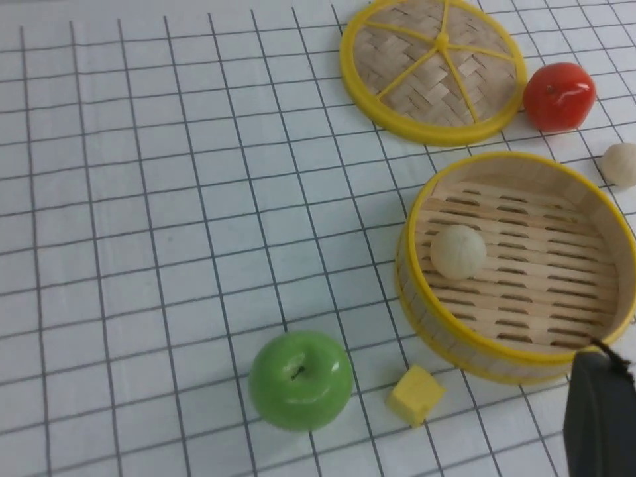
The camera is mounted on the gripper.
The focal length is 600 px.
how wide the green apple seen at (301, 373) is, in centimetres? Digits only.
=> 7.9
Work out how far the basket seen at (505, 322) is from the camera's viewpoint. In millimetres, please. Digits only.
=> 552
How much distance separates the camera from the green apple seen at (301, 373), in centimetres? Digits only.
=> 45.3
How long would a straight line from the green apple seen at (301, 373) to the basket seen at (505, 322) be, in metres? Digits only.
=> 0.200
